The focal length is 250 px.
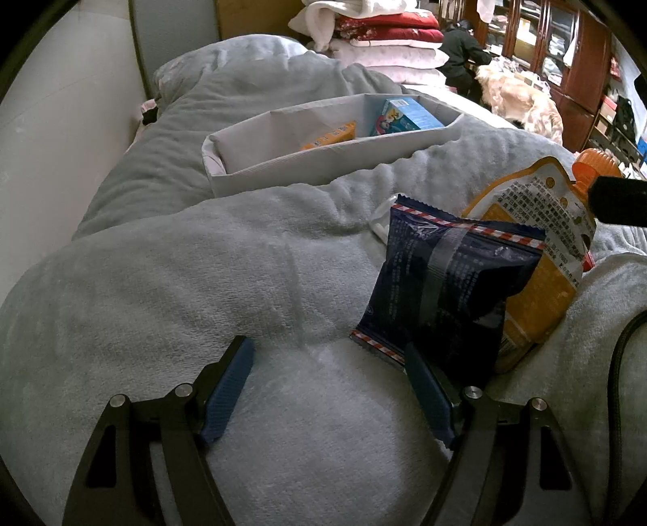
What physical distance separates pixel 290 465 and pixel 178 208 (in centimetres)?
22.4

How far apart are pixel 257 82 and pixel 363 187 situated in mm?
344

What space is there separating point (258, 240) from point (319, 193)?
5.9 centimetres

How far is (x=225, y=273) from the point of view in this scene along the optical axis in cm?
11.3

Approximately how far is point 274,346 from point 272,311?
0.016 metres

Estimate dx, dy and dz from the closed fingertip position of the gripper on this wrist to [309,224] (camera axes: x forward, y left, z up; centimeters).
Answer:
(1.3, 1.2, 6.4)

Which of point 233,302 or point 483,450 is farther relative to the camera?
point 233,302

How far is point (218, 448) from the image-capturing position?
2.83 inches

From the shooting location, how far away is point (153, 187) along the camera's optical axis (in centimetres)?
21.2

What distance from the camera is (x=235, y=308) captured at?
0.350 ft

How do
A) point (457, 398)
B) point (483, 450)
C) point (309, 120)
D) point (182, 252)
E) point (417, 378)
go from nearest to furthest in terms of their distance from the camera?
1. point (483, 450)
2. point (457, 398)
3. point (417, 378)
4. point (182, 252)
5. point (309, 120)

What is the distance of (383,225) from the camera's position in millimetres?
153

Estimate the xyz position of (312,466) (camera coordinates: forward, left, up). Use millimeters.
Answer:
(73, 7, -70)

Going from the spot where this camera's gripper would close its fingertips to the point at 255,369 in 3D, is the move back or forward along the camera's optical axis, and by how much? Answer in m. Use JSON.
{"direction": "back", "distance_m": 0.030}

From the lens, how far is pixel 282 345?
4.30 inches

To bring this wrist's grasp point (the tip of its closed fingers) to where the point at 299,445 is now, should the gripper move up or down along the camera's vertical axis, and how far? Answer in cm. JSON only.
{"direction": "down", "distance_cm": 2.9}

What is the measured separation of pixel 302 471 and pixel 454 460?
55 millimetres

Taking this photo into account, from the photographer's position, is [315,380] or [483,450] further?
[315,380]

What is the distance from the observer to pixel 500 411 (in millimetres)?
60

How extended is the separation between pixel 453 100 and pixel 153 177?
860mm

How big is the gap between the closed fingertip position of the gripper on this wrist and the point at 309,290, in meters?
0.032

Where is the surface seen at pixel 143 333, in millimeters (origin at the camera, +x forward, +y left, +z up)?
(87, 82, -26)

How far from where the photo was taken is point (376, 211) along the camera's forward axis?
6.41 inches

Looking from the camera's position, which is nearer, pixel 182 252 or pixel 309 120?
pixel 182 252

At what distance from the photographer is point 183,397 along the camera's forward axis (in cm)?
6.4

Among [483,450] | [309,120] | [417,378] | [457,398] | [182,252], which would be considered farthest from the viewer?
[309,120]

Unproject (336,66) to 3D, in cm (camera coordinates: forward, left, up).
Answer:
(36.7, -1.1, 40.4)
